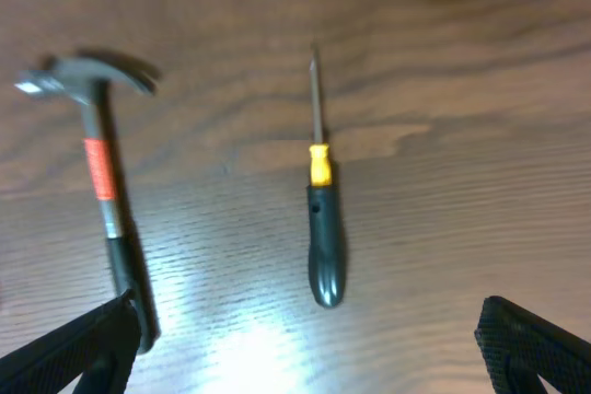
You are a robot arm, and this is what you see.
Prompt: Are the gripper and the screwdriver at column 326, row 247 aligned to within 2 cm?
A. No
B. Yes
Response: A.

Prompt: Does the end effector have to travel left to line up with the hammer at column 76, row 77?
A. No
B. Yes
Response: B.

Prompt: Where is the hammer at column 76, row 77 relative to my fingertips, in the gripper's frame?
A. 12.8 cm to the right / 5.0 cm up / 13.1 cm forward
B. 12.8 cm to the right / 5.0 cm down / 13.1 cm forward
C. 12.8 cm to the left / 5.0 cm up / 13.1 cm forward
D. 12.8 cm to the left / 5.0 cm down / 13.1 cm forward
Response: C.

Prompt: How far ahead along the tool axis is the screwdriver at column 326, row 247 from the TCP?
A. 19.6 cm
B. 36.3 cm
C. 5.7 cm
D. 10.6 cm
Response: D.

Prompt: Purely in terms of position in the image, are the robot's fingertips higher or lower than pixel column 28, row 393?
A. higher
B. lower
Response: A.

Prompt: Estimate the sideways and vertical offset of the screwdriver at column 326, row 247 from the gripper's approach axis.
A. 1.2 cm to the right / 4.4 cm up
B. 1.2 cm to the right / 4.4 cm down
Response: B.

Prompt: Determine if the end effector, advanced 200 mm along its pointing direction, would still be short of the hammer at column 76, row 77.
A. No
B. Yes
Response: A.

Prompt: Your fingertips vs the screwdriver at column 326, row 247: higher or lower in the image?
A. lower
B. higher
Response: A.

